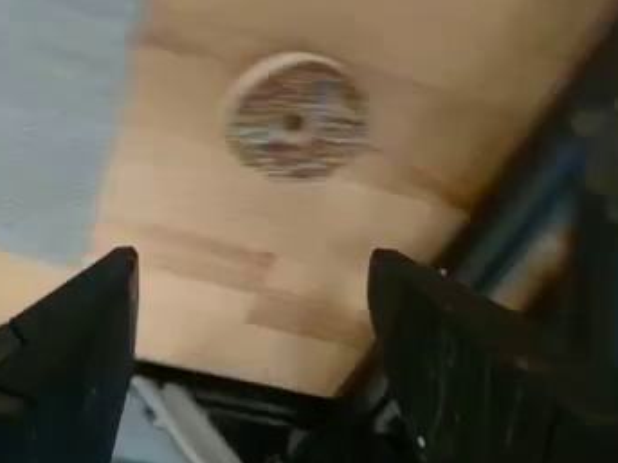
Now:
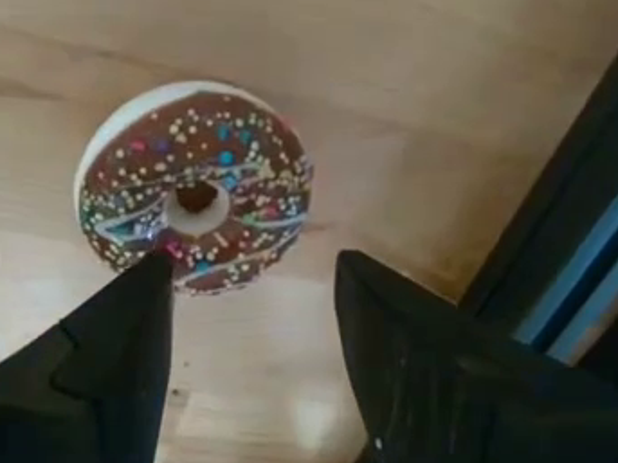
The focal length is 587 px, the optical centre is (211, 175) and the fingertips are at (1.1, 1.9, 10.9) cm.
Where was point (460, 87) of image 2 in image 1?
[471, 64]
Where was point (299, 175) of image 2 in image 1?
[362, 113]
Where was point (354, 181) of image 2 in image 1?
[399, 119]
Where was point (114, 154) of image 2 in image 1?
[247, 92]
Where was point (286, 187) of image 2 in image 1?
[353, 119]
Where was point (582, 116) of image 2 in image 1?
[552, 87]
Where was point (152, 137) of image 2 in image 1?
[270, 84]
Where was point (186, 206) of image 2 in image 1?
[289, 125]
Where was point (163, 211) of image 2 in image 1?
[274, 127]
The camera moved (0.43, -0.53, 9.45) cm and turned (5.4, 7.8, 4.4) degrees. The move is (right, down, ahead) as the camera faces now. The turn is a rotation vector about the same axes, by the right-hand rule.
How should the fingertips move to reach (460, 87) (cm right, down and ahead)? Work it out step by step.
Match in image 1: (471, 64)
Lens distortion: small
Corrected for the turn = (471, 64) rotated by (-5.4, -7.8, -4.4) degrees = (371, 109)
Disparity in x = 371 - 460 = -89 px
Pixels from centre = 371 - 211 = 160 px
Depth = (focal length * move right - pixels from centre * move ahead) / disparity = (587 * 0.43 - 160 * 9.45) / (-89) = (252.41 - 1512) / (-89) = -1259.59 / (-89) = 14.2 cm
Right of the camera = (x - centre x) * depth / focal length = (460 - 211) * 14.2 / 587 = 6.0 cm
Down from the camera = (y - centre y) * depth / focal length = (87 - 175) * 14.2 / 587 = -2.1 cm
From the fingertips = (right, down, depth) - fingertips = (6.0, -2.1, 14.2) - (1.1, 1.9, 10.9) = (4.9, -4.0, 3.3) cm
Between the fingers? no
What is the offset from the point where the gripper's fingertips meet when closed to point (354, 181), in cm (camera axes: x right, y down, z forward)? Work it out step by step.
Match in image 1: (399, 119)
Lens distortion: small
Corrected for the turn = (399, 119) rotated by (-5.4, -7.8, -4.4) degrees = (311, 165)
Disparity in x = 311 - 354 = -43 px
Pixels from centre = 311 - 211 = 100 px
Depth = (focal length * move right - pixels from centre * move ahead) / disparity = (587 * 0.43 - 100 * 9.45) / (-43) = (252.41 - 945) / (-43) = -692.59 / (-43) = 16.1 cm
Right of the camera = (x - centre x) * depth / focal length = (354 - 211) * 16.1 / 587 = 3.9 cm
Down from the camera = (y - centre y) * depth / focal length = (181 - 175) * 16.1 / 587 = 0.2 cm
From the fingertips = (right, down, depth) - fingertips = (3.9, 0.2, 16.1) - (1.1, 1.9, 10.9) = (2.8, -1.7, 5.2) cm
Between the fingers? no
